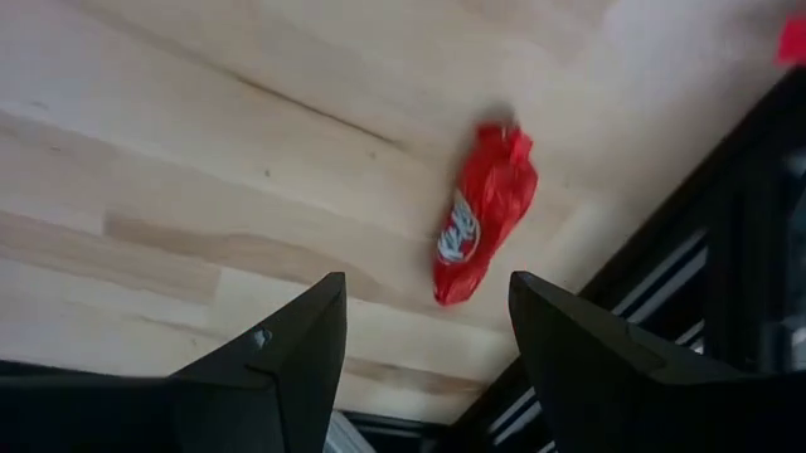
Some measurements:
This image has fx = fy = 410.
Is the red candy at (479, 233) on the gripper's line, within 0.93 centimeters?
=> No
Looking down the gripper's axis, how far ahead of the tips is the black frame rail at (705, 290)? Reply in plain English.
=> The fingertips would draw even with the black frame rail at (705, 290) after a forward move of 5.5 centimeters.
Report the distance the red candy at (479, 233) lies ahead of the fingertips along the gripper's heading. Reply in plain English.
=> Along the tool axis, the red candy at (479, 233) sits beyond the tool tip by 5.6 centimeters.
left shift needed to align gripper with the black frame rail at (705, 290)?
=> No
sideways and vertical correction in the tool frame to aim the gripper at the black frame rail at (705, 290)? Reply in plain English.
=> In gripper coordinates, pointing the fingers straight at the black frame rail at (705, 290) calls for a shift of 11.8 centimeters right and 3.1 centimeters down.
